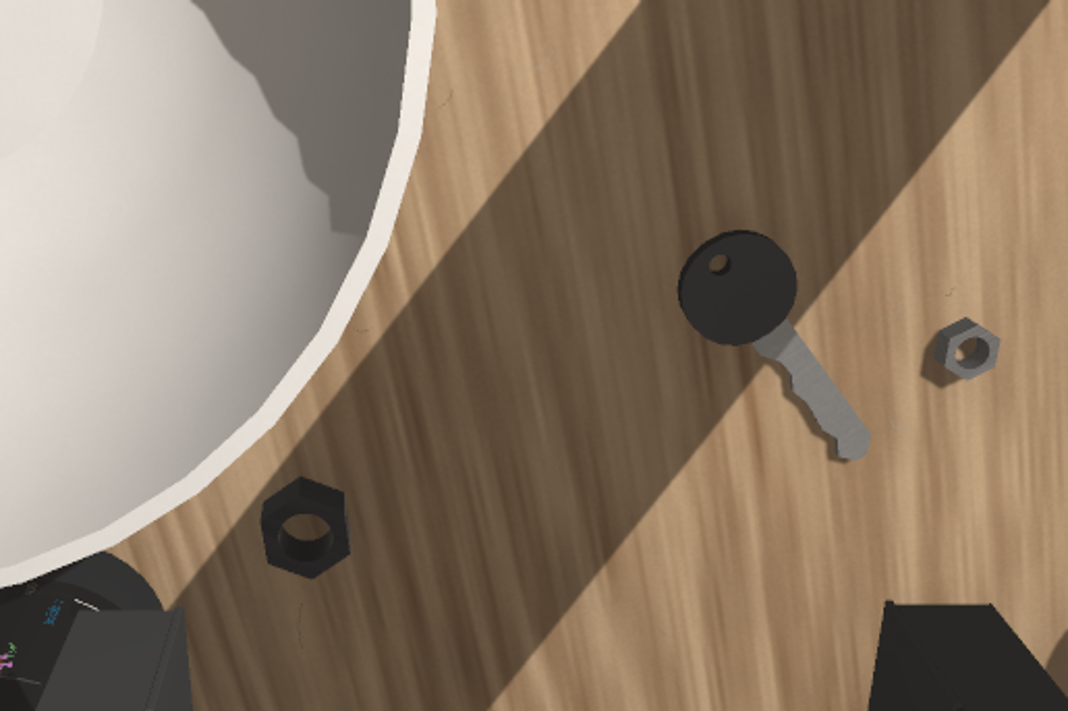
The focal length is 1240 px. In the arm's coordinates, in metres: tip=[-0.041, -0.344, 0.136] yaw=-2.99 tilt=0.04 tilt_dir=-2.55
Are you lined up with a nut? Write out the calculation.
Nut: pixel (299, 550)
Spot straight below the gripper: (455, 332)
Offset right in the picture: about -0.031 m
Offset up in the picture: about -0.042 m
Picture right, in the arm's axes = (cos(yaw), sin(yaw)) = (cos(-2.99), sin(-2.99)) = (-0.989, -0.151)
Picture up, in the arm's axes = (-sin(yaw), cos(yaw)) = (0.151, -0.989)
Move = offset right * picture right + offset up * picture up = -0.031 * (-0.989, -0.151) + (-0.042) * (0.151, -0.989) = (0.024, 0.046) m
Goal = tip + move = (-0.041, -0.344) + (0.024, 0.046) = (-0.017, -0.298) m
Length of the move = sqrt(0.024^2 + 0.046^2) = 0.052 m
Lined up (within 0.02 m)? 0.052 >= 0.02, so no
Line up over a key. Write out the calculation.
Key: pixel (762, 322)
Spot straight below the gripper: (455, 332)
Offset right in the picture: about 0.057 m
Offset up in the picture: about 0.002 m
Picture right, in the arm's axes = (cos(yaw), sin(yaw)) = (cos(-2.99), sin(-2.99)) = (-0.989, -0.151)
Picture up, in the arm's axes = (-sin(yaw), cos(yaw)) = (0.151, -0.989)
Move = offset right * picture right + offset up * picture up = 0.057 * (-0.989, -0.151) + 0.002 * (0.151, -0.989) = (-0.056, -0.011) m
Goal = tip + move = (-0.041, -0.344) + (-0.056, -0.011) = (-0.097, -0.355) m
Length of the move = sqrt((-0.056)^2 + (-0.011)^2) = 0.057 m
Lined up to begin with (within 0.02 m)? 0.057 >= 0.02, so no
